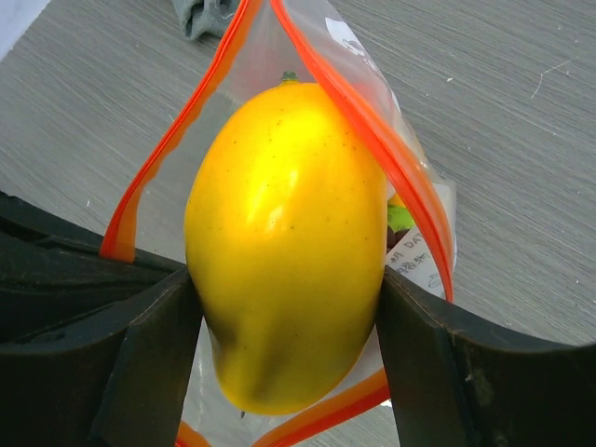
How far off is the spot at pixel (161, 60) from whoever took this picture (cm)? Looks like 41.7 cm.
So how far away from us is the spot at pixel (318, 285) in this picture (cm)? Close to 10.5 cm.
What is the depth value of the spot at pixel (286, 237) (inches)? 3.9 in.
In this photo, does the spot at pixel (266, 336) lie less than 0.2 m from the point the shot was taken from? yes
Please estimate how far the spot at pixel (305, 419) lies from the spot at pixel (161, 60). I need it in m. I get 0.416 m.
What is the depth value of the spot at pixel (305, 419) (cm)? Estimated at 13.6 cm.
